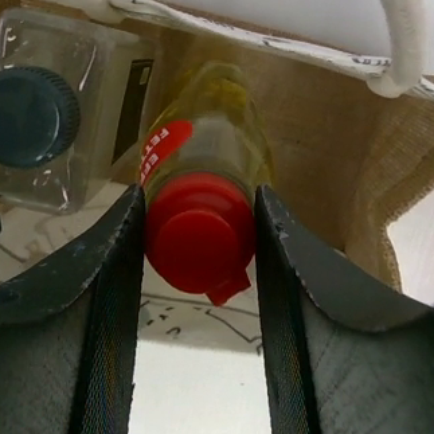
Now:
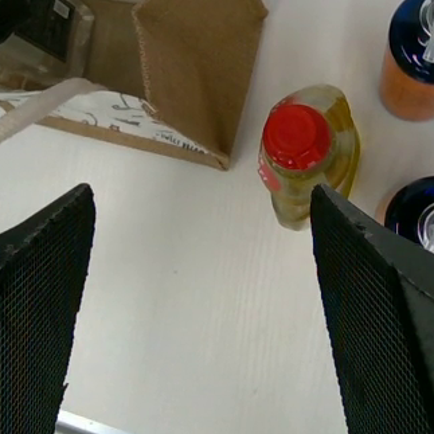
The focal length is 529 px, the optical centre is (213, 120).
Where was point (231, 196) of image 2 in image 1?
hidden
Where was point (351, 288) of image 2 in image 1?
on the gripper
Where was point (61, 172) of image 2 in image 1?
hidden
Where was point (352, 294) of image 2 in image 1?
on the gripper
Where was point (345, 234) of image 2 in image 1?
on the gripper
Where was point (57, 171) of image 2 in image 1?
hidden
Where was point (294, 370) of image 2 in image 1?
out of view
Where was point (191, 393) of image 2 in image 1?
out of view
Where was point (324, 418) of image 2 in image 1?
out of view
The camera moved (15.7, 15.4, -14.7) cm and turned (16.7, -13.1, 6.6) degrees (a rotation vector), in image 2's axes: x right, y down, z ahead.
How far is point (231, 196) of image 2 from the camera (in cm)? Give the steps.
Match in image 1: hidden, so can't triangulate
Estimated depth ≈ 43.5 cm
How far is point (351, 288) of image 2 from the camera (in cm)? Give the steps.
Match in image 1: it moves with the camera, so can't triangulate
Estimated depth ≈ 10.6 cm
